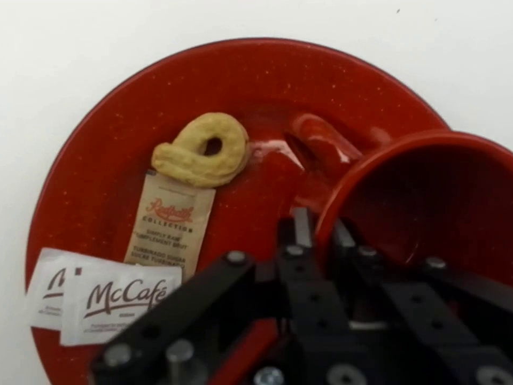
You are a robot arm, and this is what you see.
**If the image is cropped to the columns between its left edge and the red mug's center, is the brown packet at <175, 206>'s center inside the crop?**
yes

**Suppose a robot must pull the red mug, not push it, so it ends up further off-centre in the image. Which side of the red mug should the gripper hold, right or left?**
right

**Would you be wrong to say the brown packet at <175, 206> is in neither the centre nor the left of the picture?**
yes

